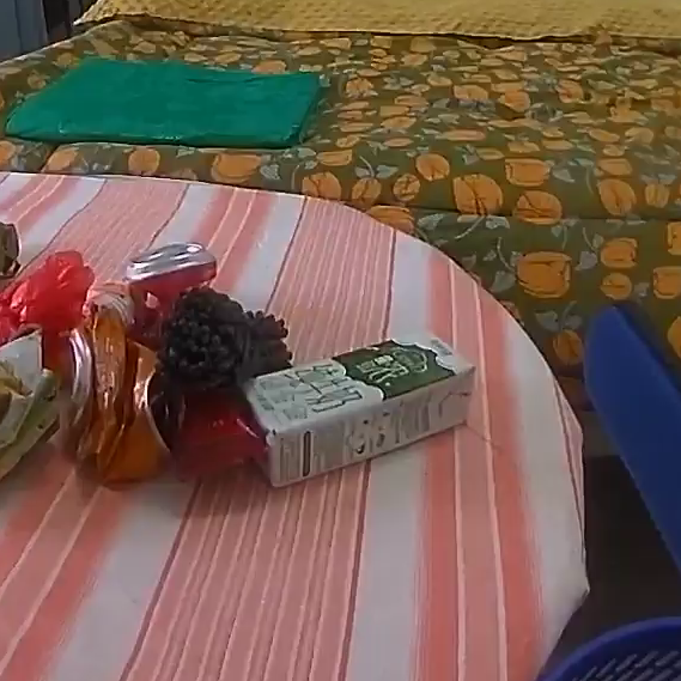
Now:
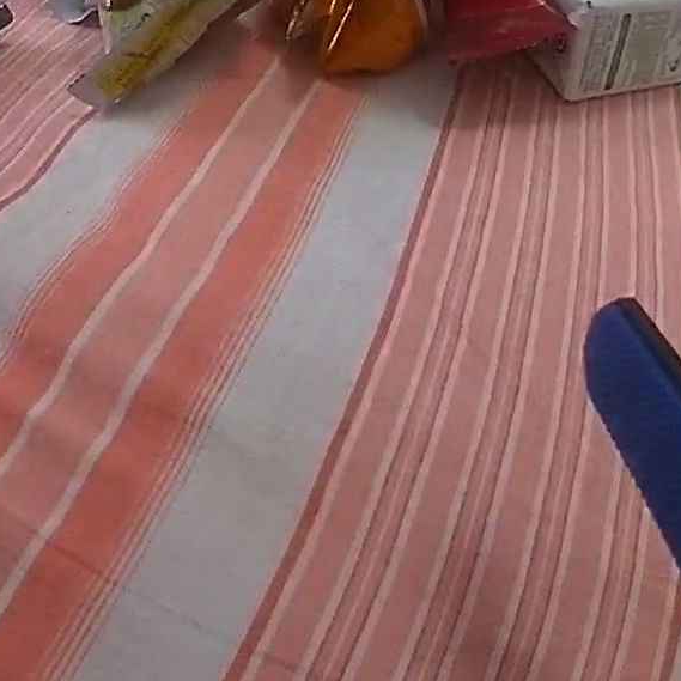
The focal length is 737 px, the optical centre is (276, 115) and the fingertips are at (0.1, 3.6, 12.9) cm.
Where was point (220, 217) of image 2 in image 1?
[37, 586]
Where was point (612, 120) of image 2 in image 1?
[309, 498]
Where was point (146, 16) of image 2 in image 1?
out of view
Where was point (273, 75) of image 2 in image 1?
[70, 484]
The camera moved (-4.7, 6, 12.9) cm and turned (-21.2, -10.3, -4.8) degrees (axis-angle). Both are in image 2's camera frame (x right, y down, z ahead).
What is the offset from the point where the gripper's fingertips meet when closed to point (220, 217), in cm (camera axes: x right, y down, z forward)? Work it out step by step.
In image 1: (37, 586)
Lens distortion: too large to triangulate
Depth ≈ 20.3 cm
Right of the camera = (x − centre x) × depth ÷ focal length = (220 − 276) × 20.3 ÷ 737 = -1.5 cm
Down from the camera = (y − centre y) × depth ÷ focal length = (217 − 115) × 20.3 ÷ 737 = 2.8 cm
From the fingertips = (right, down, depth) − fingertips = (-1.5, 2.8, 20.3) − (0.1, 3.6, 12.9) = (-1.6, -0.8, 7.4) cm
Between the fingers? no
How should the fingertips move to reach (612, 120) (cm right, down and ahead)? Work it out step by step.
In image 1: (309, 498)
Lens distortion: too large to triangulate
Depth ≈ 23.6 cm
Right of the camera ≈ 11.6 cm
Down from the camera ≈ 0.2 cm
From the fingertips = (right, down, depth) − fingertips = (11.6, 0.2, 23.6) − (0.1, 3.6, 12.9) = (11.5, -3.4, 10.7) cm
Between the fingers? no
